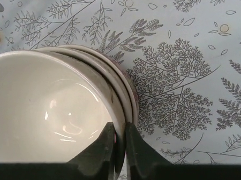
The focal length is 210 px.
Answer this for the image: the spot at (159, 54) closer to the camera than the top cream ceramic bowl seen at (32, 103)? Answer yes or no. No.
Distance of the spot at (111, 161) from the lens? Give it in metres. Roughly 0.095 m.
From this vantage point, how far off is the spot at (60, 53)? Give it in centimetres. 14.9 cm or so.
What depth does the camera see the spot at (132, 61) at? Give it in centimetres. Roughly 22.6 cm from the viewpoint.
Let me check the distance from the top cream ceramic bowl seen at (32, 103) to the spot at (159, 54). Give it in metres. approx 0.130 m
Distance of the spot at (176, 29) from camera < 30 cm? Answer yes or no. Yes.
